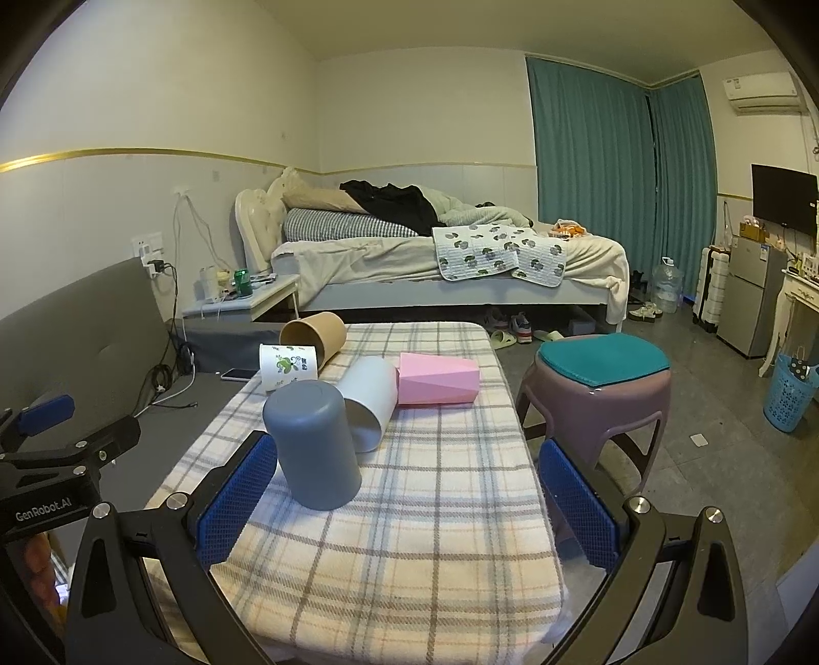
Prompt: From the camera's view, can you rule out the brown cup @ column 322, row 331 being to the left of the teal seat @ column 595, row 361?
Response: No.

Prompt: Pushing the brown cup @ column 322, row 331 in a straight line until it touches the teal seat @ column 595, row 361: which way does the brown cup @ column 322, row 331 travel in the camera's view, right or left?
Response: Right.

